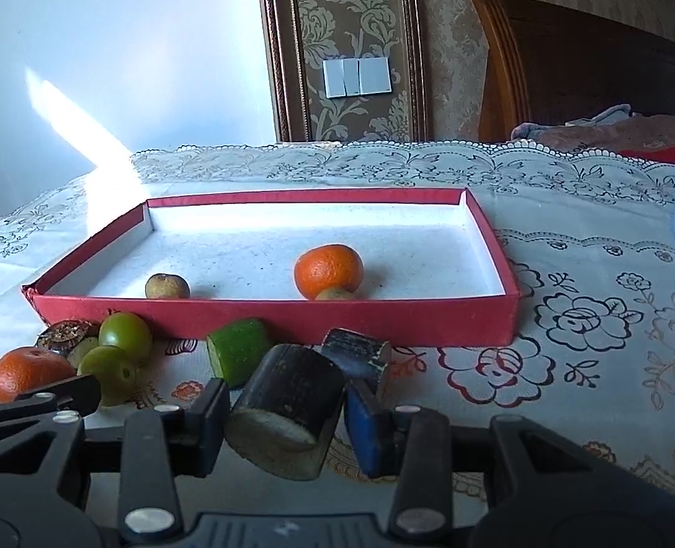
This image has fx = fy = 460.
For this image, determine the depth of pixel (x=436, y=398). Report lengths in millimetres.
Roughly 222mm from the viewpoint.
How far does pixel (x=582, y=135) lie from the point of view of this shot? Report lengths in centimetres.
Looks like 108.0cm.
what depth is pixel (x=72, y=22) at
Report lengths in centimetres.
It's roughly 75.5cm from the lens.
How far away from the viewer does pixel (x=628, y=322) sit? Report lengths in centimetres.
It's roughly 25.7cm from the lens.
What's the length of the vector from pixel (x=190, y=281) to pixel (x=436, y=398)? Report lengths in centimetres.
About 21.2cm.
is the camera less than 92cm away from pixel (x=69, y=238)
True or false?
true
